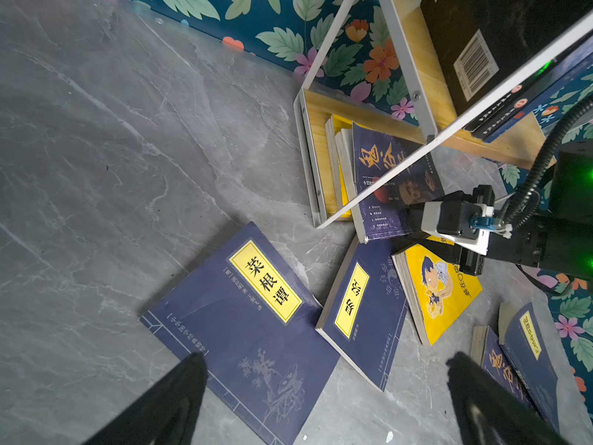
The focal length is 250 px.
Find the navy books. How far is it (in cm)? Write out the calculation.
Location: (257, 331)
Edge pixels: (195, 269), (315, 403)
Apparent size = √((315 - 195)² + (403 - 269)²) = 180 px
Real size ≈ 18.4 cm
Depth = focal length · real size / apparent size = 250 · 18.4 / 180 = 25.6 cm
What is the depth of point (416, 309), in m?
0.384
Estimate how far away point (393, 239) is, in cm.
43.4
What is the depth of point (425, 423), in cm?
34.7
